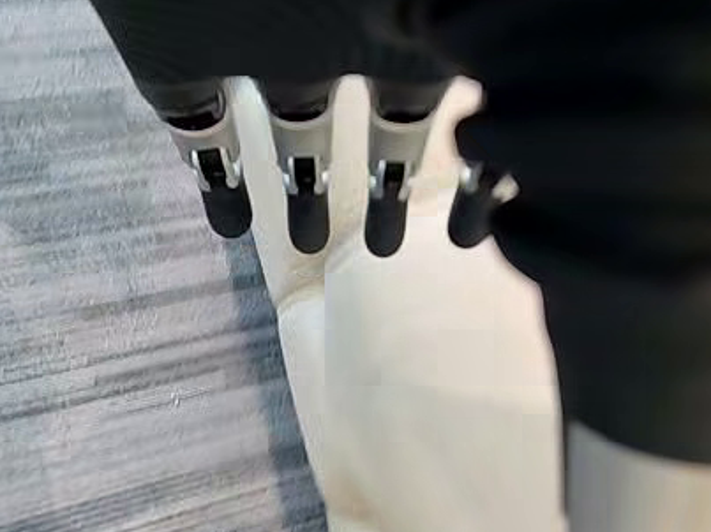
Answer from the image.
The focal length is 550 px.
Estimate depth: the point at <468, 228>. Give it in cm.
The depth is 14.1 cm.
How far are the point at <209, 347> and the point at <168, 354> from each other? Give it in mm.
Close to 40 mm.
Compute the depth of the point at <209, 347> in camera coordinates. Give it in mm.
About 593 mm.
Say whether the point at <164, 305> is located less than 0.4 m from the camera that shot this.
No
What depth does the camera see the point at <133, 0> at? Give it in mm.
The camera is 83 mm from the point at <133, 0>.
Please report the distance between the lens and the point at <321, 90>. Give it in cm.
It's roughly 11.1 cm from the lens.
